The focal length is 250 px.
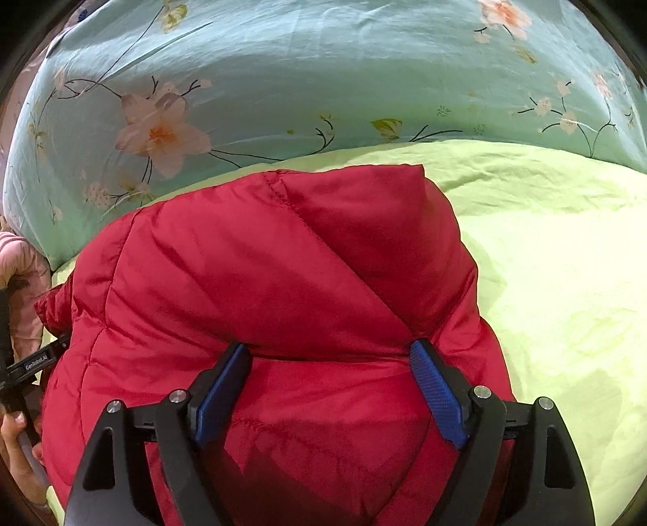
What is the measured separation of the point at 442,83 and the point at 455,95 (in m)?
0.015

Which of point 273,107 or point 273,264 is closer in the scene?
point 273,264

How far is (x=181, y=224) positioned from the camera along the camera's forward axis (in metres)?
0.100

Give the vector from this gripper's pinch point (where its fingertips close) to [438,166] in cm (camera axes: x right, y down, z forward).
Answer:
(8.4, -12.2, 3.7)

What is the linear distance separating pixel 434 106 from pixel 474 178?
0.217 ft

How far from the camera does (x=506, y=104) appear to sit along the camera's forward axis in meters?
0.131

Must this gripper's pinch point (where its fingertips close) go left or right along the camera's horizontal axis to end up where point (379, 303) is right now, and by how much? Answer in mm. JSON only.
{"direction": "right", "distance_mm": 19}

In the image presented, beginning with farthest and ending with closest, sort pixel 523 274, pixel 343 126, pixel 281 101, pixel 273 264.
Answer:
pixel 343 126 > pixel 281 101 > pixel 523 274 > pixel 273 264

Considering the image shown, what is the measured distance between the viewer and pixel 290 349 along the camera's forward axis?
10.6 centimetres

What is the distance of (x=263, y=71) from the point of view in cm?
12.5

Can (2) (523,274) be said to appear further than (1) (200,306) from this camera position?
Yes

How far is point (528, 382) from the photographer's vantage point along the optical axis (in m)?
0.095

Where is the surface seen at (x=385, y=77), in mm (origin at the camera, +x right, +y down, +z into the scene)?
(41, -143, 133)

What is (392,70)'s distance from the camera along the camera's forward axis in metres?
0.127

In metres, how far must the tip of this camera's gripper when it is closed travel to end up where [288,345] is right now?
0.031

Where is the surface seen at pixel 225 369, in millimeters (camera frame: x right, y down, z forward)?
(-41, 37, 88)

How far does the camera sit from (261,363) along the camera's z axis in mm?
113

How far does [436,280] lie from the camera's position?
0.334 ft

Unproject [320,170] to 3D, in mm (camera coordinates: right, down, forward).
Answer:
(-6, -86, 189)

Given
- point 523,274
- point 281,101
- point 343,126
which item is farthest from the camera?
point 343,126

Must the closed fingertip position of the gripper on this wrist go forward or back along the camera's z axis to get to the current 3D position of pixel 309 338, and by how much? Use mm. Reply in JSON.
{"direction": "back", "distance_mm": 28}

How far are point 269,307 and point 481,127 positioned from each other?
217 millimetres

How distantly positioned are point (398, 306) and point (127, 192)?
31.5cm

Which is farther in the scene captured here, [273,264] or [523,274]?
[523,274]

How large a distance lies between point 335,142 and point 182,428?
0.212m

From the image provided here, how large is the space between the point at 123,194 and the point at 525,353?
404mm

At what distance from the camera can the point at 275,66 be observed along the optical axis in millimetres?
123
